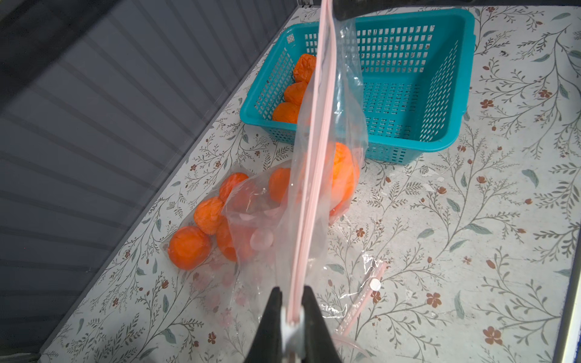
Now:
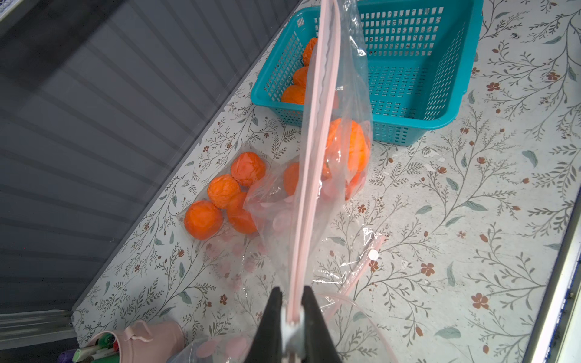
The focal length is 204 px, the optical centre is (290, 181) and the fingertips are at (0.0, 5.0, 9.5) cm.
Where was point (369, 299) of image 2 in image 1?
[372, 335]
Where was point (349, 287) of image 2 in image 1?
[350, 322]
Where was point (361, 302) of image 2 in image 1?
[364, 339]
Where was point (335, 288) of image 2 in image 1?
[335, 323]
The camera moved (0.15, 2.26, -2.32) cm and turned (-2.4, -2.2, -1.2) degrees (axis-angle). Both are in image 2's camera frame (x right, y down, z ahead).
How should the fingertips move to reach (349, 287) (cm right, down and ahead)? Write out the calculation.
Match in image 1: (350, 322)
Lens distortion: small, but non-square pixels can throw off triangulation
Depth by eye ≈ 32.1 cm
Right of the camera ≈ 9.3 cm
Down from the camera ≈ 15.7 cm
From the fingertips = (right, down, depth) - fingertips = (9.3, 15.7, 32.1) - (0.0, 5.0, 9.5) = (9.3, 10.7, 22.6) cm
Would closing now pinch that exact spot? no
